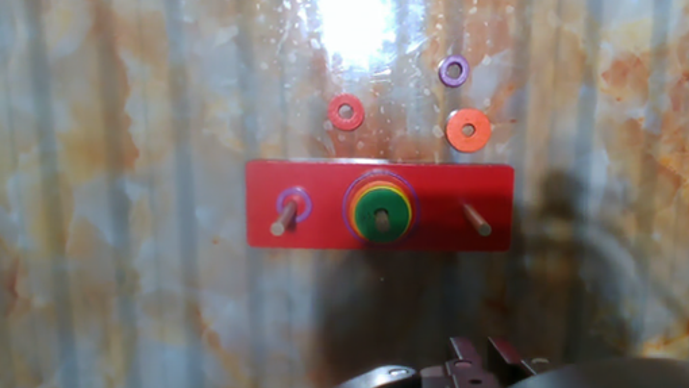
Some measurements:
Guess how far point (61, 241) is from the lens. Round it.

44 centimeters

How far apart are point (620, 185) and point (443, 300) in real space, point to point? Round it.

15 centimeters

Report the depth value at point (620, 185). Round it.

41 centimeters

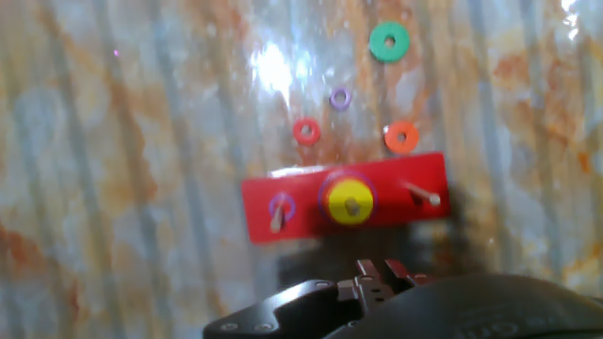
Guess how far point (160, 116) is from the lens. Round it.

38 centimeters

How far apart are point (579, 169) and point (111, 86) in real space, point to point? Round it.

42 centimeters

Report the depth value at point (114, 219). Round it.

39 centimeters

